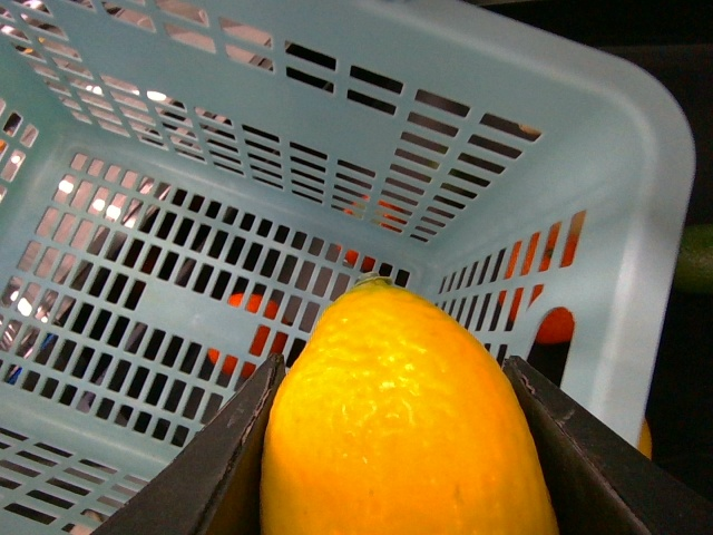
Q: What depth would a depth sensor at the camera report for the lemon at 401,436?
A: Looks like 2.6 inches.
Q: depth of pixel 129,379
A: Approximately 12.0 inches.
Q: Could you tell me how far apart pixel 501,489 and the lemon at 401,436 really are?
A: Straight line: 0.7 inches.
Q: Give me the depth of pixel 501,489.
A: About 2.6 inches.
